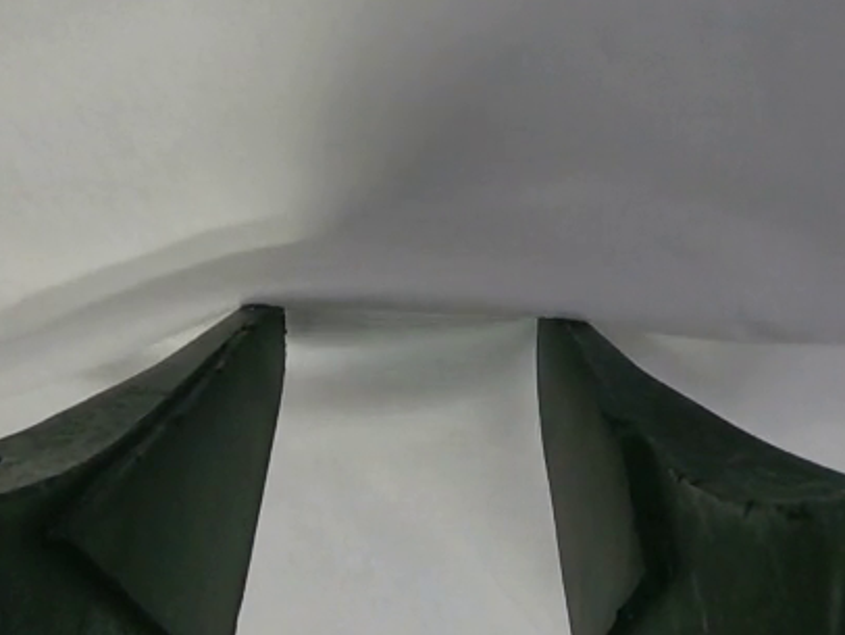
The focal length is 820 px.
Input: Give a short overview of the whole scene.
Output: A pale, smooth, cloth-like material fills the view, with a gentle fold or edge running across the middle. Two dark gripper fingers come in from the lower left and lower right, with a gap between them. The upper right is in greyish shadow, while the area between the fingers is brighter.
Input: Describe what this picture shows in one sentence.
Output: Two dark gripper fingers reach toward a plain, pale white-grey surface with soft folds and shadows.
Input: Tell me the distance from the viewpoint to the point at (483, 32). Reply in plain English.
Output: The z-distance from the camera to the point at (483, 32) is 13.0 centimetres.
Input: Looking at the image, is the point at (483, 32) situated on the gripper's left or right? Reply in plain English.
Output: The side of the gripper that the point at (483, 32) is on is the right.
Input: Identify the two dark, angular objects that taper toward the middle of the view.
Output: They are the fingers of a gripper.
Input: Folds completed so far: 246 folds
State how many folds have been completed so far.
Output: 246 folds
